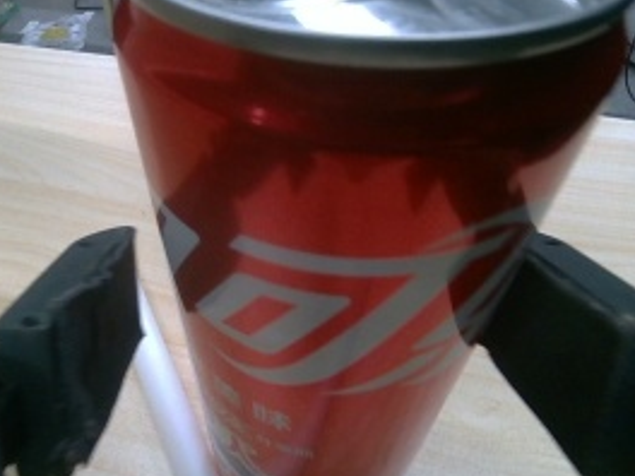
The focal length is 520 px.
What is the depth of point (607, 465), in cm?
7.0
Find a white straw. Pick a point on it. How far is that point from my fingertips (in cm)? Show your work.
Where the fingertips would meet: at (302, 261), depth: about 11.2 cm
White straw: at (171, 414), depth: about 16.9 cm
Forward = object depth - fingertip depth = 16.9 - 11.2 = 5.7 cm
Right of the fingertips: about -3.8 cm
Down from the fingertips: about 5.4 cm
Distance = sqrt(forward^2 + right^2 + down^2) = sqrt(5.7^2 + (-3.8)^2 + 5.4^2) = 8.7 cm
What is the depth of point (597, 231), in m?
0.221
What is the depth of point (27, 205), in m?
0.238
